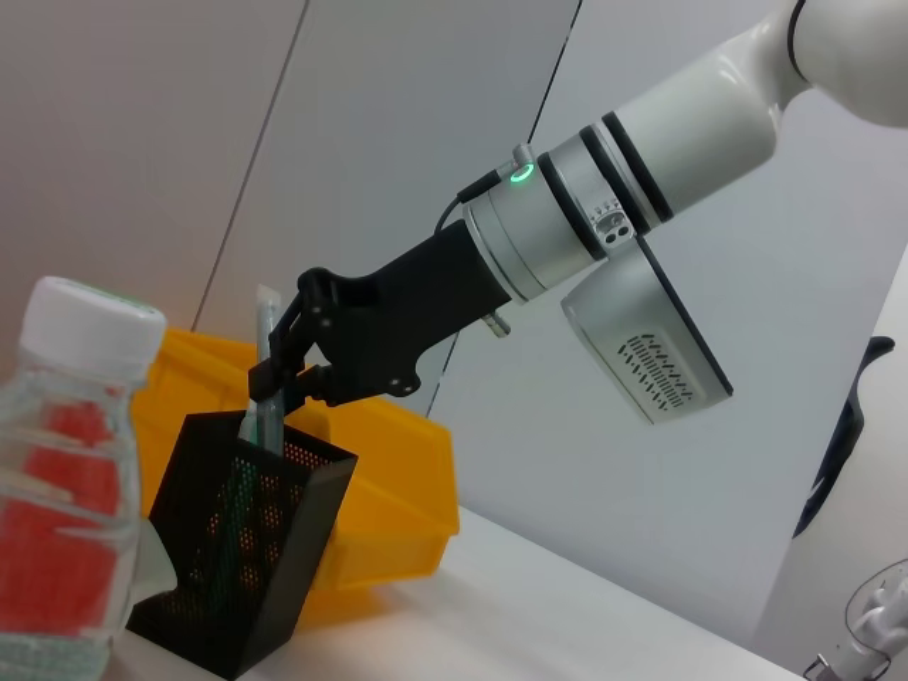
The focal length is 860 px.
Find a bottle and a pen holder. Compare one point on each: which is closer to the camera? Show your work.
Bottle: pixel (90, 344), depth ~ 20.1 cm
Pen holder: pixel (241, 517), depth ~ 41.4 cm
Compare the depths: 20.1 < 41.4
Closer to the camera: bottle
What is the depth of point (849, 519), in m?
2.303
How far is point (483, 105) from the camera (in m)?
0.882
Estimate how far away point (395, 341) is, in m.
0.431
